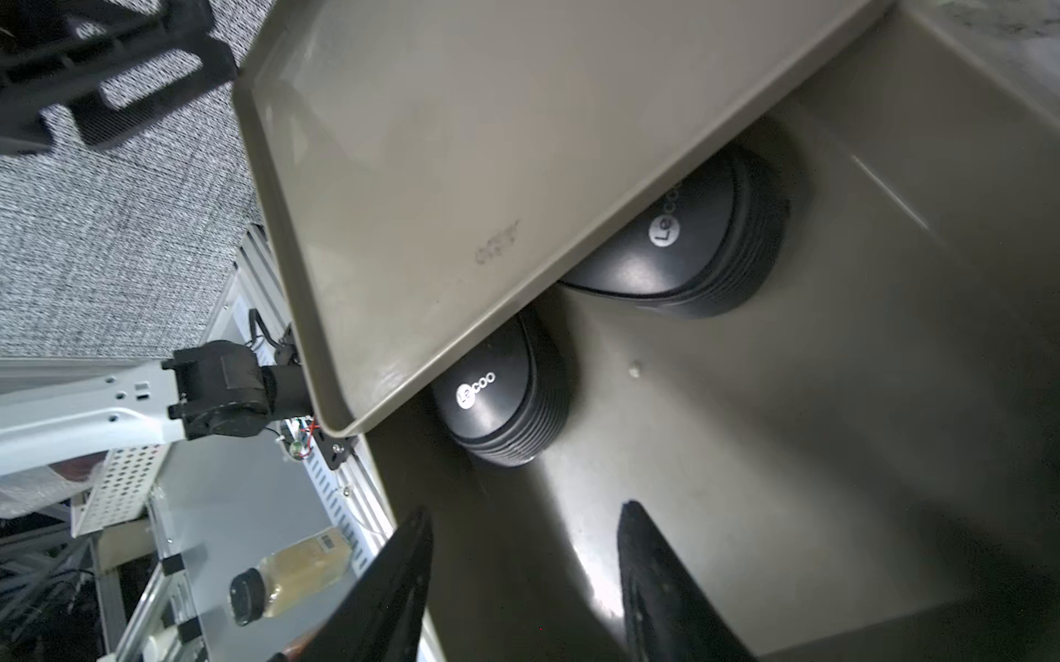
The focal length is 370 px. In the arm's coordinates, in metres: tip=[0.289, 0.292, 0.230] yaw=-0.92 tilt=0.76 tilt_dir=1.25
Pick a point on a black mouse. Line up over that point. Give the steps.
Black mouse: at (690, 258)
Going straight down, the gripper lands at: (598, 472)
Error right in the image ≈ 0.042 m
Error up in the image ≈ 0.071 m
Image right, in the arm's axes = (cos(yaw), sin(yaw)) = (cos(-0.92), sin(-0.92)) = (0.606, -0.796)
Image up, in the arm's axes = (-sin(yaw), cos(yaw)) = (0.796, 0.606)
Move = error right × image right + error up × image up = 0.042 × (0.606, -0.796) + 0.071 × (0.796, 0.606) = (0.082, 0.010) m
Goal = tip + move = (0.289, 0.292) + (0.082, 0.010) = (0.371, 0.302) m
Length of the move = √(0.082² + 0.010²) = 0.083 m
Lined up before moving (within 0.02 m)? 0.083 ≥ 0.02, so no
